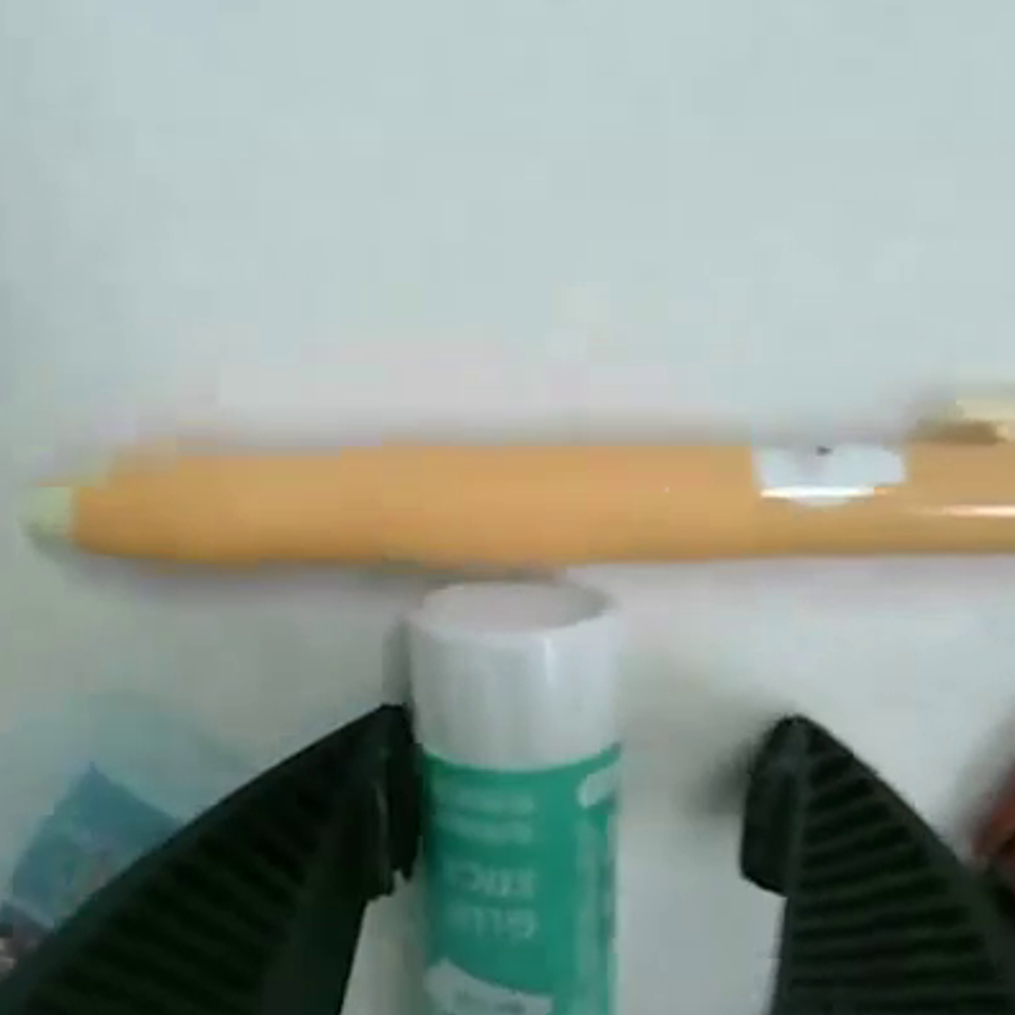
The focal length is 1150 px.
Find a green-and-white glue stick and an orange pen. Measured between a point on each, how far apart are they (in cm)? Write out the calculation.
Green-and-white glue stick: at (516, 854), depth ≈ 12.5 cm
Orange pen: at (670, 503), depth ≈ 11.8 cm
Offset in the image plane ≈ 4.1 cm
Depth offset = 12.5 - 11.8 = 0.7 cm
Distance = √(offset in the image plane² + depth offset²) = √(4.1² + 0.7²) = 4.2 cm
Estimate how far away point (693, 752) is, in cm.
14.2
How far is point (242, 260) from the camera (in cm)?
12.1
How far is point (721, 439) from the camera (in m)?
0.126
